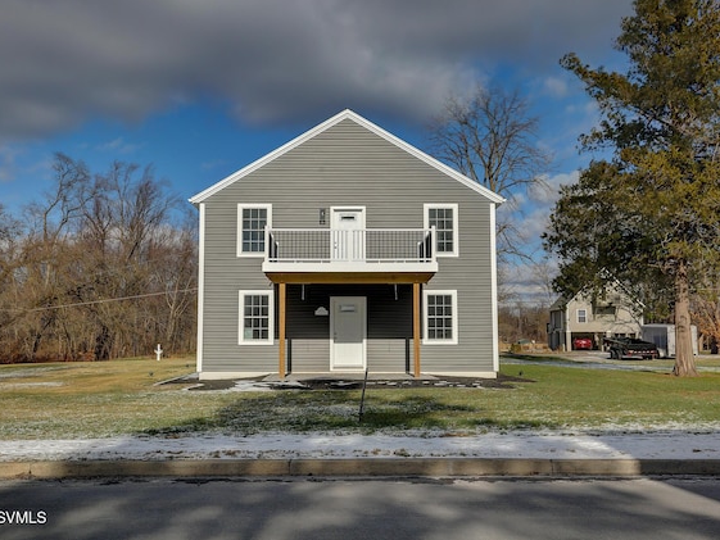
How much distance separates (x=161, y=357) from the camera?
128 ft

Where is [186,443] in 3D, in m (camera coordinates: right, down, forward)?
(-2.21, 2.21, 7.97)

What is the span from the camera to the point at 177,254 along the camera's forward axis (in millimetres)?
49673

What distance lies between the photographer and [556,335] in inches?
2538

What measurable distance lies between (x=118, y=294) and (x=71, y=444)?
39037 millimetres

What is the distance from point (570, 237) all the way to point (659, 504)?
1756 cm

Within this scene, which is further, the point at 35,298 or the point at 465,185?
the point at 35,298

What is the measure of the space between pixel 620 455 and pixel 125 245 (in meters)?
46.2

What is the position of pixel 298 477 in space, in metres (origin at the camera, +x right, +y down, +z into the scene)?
(-0.65, 2.19, 6.62)

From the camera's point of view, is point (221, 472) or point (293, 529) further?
point (221, 472)

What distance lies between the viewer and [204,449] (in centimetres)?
744

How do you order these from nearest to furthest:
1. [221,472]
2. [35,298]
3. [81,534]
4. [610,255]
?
[81,534]
[221,472]
[610,255]
[35,298]

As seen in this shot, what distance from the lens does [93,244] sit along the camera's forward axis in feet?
152

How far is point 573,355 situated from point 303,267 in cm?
3502

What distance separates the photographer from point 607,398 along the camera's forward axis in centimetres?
1391

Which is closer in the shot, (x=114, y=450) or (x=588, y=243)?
(x=114, y=450)

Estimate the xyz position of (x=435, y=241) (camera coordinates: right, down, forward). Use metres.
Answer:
(2.28, -0.85, 19.05)

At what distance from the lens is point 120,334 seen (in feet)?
142

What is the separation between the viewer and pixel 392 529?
15.7 feet

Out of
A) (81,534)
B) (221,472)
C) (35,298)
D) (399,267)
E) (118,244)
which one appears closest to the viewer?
(81,534)

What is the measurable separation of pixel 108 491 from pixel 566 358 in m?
37.8

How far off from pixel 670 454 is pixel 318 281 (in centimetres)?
1186

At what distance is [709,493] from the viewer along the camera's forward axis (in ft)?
19.7
